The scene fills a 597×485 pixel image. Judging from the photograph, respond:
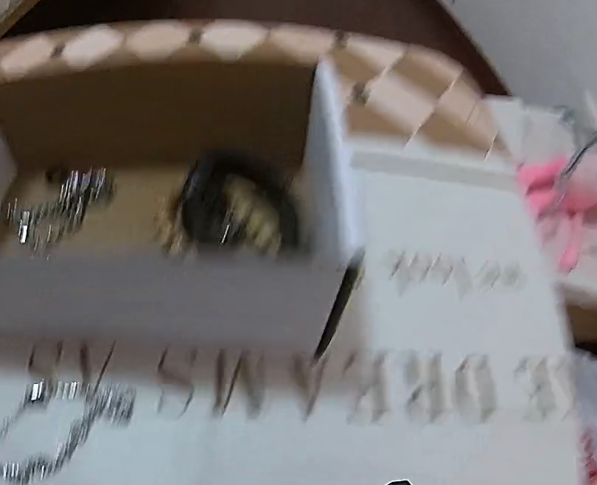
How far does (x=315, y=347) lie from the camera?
0.177 meters

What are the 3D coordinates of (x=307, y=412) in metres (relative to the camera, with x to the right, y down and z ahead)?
(0.005, 0.066, 0.172)

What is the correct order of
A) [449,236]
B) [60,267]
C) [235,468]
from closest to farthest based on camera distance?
[60,267], [235,468], [449,236]

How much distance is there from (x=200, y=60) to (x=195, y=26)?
203mm

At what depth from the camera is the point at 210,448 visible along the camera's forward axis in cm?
15.7

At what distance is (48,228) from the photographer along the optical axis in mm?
211

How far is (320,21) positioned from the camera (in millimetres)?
1440

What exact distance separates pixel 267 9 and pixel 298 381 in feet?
5.104

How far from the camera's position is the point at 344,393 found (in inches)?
7.05

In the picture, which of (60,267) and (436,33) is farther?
(436,33)

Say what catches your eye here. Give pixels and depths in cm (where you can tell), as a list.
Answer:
- white mat (262,480): 15.2 cm
- silver chain (35,438)
- open box (108,289): 14.0 cm

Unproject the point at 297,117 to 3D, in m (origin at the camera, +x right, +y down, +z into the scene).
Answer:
(0.002, -0.064, 0.229)

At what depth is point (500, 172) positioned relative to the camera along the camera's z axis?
289 millimetres

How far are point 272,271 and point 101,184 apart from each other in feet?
0.462

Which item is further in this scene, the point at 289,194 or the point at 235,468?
the point at 289,194

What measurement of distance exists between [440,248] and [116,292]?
167mm

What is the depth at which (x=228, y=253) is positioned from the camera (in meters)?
0.209

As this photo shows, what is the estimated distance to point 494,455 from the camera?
17.1 centimetres
